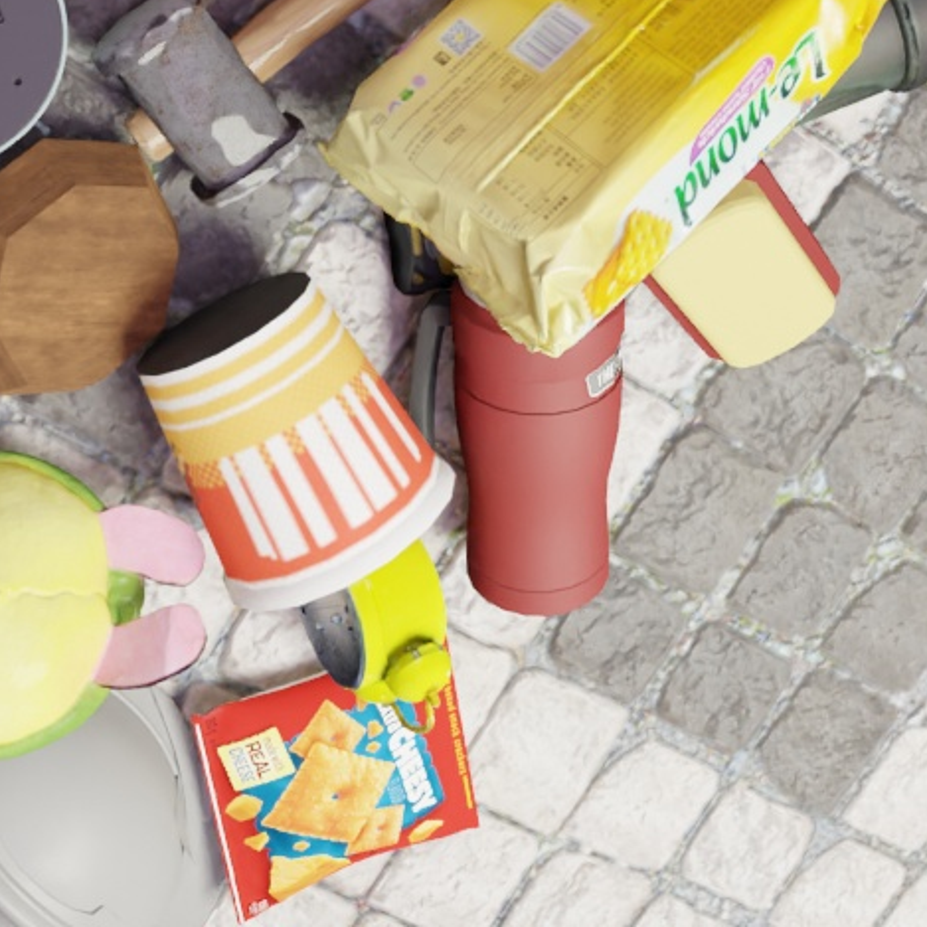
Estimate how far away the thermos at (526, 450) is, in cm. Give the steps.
Opposite edges: (493, 317), (486, 601)
True size parallel to the image plane ≈ 14.3 cm
Apparent size = √((493 − 486)² + (601 − 317)²) = 284 px
Focal length ≈ 1810 px
Distance = focal length × true size ÷ apparent size = 1810 × 14.3 ÷ 284 = 91.1 cm
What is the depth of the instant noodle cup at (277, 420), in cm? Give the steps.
Opposite edges: (223, 295), (365, 578)
True size parallel to the image plane ≈ 15.2 cm
Apparent size = √((365 − 223)² + (578 − 295)²) = 317 px
Distance = focal length × true size ÷ apparent size = 1810 × 15.2 ÷ 317 = 86.8 cm
